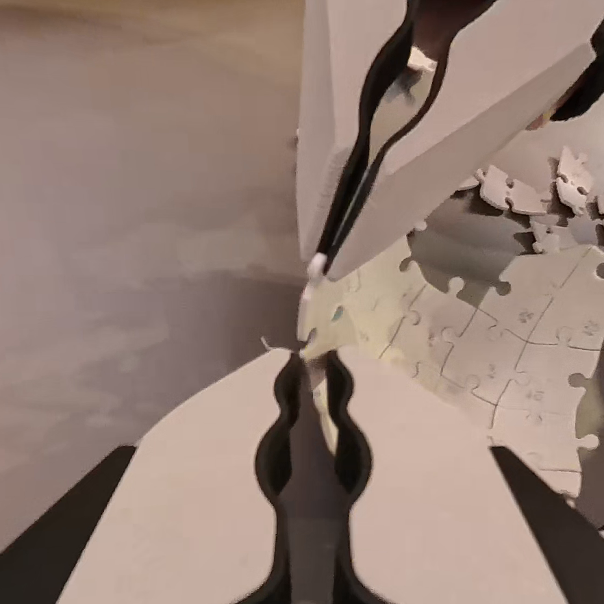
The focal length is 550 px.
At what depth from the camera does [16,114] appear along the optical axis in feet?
0.65

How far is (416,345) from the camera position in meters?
0.20

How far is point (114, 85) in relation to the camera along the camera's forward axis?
220 mm

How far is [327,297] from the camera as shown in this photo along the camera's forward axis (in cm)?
14.6

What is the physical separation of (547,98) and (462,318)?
10.7 centimetres

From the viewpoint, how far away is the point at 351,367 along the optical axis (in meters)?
0.11

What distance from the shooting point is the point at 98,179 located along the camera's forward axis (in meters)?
0.20

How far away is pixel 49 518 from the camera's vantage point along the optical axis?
77 mm

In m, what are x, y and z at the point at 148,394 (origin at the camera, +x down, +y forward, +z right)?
(0.030, 0.170, -0.047)

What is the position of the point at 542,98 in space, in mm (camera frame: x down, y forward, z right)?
(-37, 114, 47)

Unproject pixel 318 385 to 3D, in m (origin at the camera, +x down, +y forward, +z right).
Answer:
(0.024, 0.148, 0.005)

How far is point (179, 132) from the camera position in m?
0.22

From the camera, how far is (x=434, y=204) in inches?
4.72
